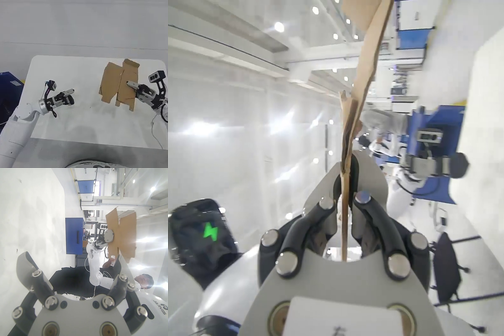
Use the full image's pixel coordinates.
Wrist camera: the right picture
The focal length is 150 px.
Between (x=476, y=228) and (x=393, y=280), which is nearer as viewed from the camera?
(x=393, y=280)

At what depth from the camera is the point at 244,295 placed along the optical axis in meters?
0.30

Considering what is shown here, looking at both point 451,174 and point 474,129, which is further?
point 474,129

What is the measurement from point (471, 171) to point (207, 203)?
2.981 feet

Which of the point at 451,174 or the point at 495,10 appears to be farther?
the point at 495,10

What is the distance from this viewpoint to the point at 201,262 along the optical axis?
420mm

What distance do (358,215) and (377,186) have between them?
0.90 inches

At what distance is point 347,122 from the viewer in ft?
0.29

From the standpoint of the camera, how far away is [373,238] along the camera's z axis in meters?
0.08

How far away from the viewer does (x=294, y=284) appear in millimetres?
58

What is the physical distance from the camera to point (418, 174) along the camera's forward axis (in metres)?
0.39

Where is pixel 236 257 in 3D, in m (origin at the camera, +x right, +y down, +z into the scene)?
(-0.316, 0.288, 0.489)

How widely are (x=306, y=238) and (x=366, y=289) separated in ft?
0.11

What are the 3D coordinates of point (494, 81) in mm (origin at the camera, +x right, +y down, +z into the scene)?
(486, -265, 403)

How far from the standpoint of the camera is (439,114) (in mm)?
761

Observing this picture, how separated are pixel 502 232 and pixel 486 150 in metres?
0.24

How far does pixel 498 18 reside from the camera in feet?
4.13
